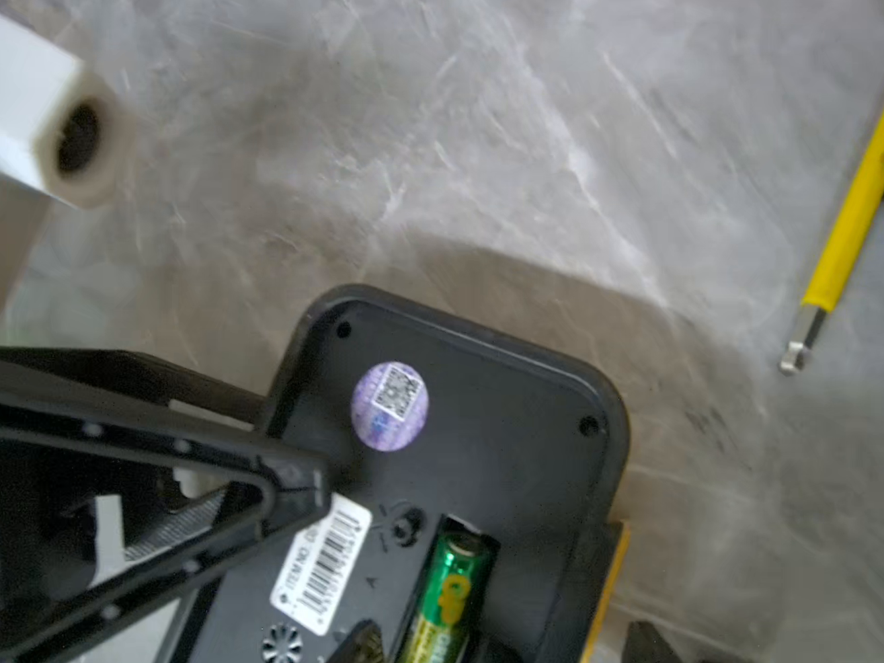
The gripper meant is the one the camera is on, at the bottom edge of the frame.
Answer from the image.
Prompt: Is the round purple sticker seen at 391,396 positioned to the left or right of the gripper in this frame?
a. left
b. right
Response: a

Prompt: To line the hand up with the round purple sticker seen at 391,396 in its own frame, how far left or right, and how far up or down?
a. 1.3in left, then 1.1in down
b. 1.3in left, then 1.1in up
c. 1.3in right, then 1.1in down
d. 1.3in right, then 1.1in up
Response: b

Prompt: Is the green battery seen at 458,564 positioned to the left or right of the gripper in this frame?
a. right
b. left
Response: b

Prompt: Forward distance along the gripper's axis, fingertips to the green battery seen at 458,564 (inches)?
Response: 0.8in.

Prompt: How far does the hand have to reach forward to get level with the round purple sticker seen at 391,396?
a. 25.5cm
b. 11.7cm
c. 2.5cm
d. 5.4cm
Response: d

